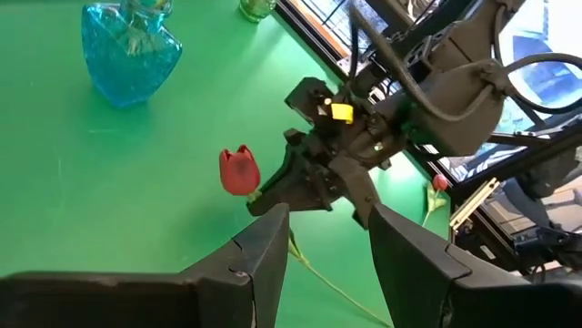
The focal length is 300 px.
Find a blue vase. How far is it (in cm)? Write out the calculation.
Location: (132, 50)
Edge pixels: (85, 59), (179, 43)
Span in the image = √((179 - 85)² + (59 - 43)²) = 95 px
Real span ≈ 9.6 cm
Depth = focal length × real span / span in the image = 300 × 9.6 / 95 = 30.3 cm
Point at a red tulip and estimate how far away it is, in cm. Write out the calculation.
Location: (239, 169)
Edge pixels: (234, 153), (245, 195)
Span in the image = √((245 - 234)² + (195 - 153)²) = 43 px
Real span ≈ 4.1 cm
Depth = focal length × real span / span in the image = 300 × 4.1 / 43 = 28.6 cm
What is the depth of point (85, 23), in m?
0.276
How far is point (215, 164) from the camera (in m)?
0.374
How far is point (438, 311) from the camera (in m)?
0.064
